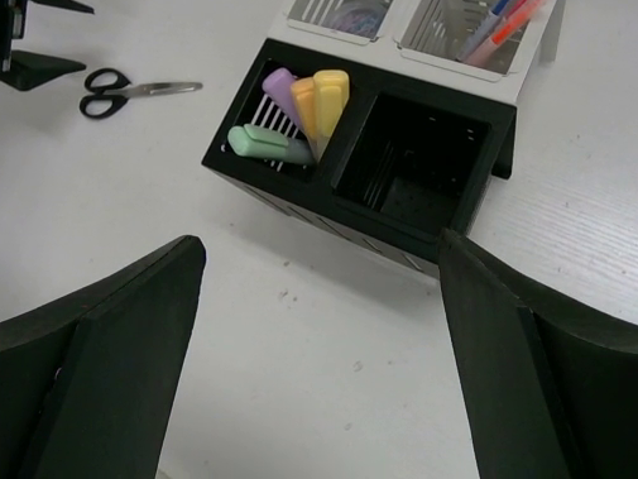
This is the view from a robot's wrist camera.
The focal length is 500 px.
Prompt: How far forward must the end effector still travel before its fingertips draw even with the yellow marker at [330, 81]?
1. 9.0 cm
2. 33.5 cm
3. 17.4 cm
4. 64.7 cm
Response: 3

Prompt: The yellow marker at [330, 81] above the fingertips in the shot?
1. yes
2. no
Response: 1

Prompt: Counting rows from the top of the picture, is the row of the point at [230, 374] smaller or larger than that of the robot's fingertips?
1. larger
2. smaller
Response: 1

